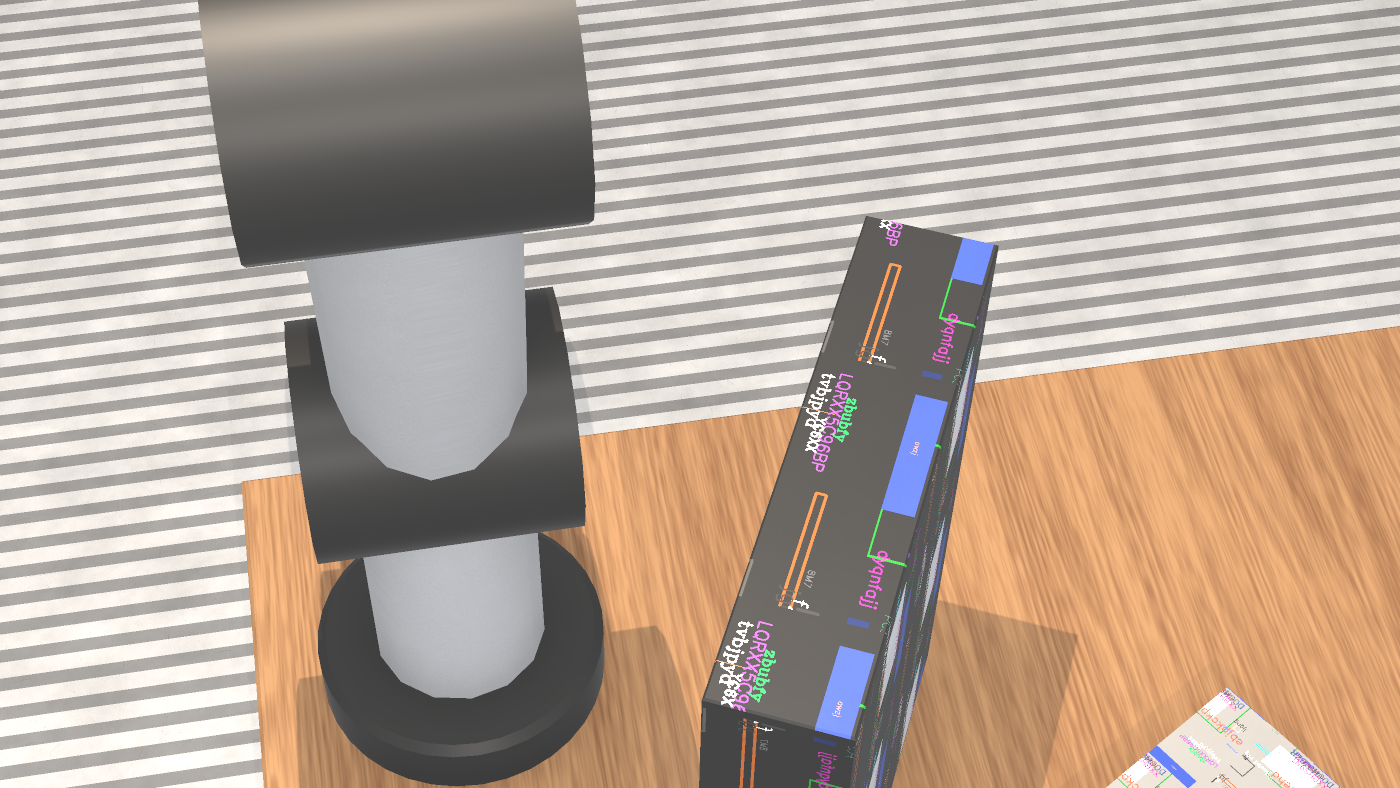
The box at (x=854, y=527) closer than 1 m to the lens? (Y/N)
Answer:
Y.
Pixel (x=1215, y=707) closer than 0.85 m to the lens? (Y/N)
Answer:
N.
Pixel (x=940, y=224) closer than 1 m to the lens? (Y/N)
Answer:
N.
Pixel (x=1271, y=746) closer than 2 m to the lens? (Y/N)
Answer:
Y.
